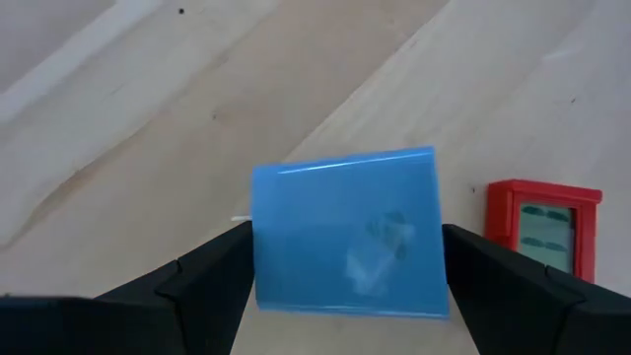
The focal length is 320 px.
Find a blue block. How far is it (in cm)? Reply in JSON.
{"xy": [349, 259], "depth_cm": 9.1}
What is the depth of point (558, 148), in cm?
13.2
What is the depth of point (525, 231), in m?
0.116
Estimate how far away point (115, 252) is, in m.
0.116
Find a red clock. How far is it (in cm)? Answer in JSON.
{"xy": [539, 223], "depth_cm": 11.6}
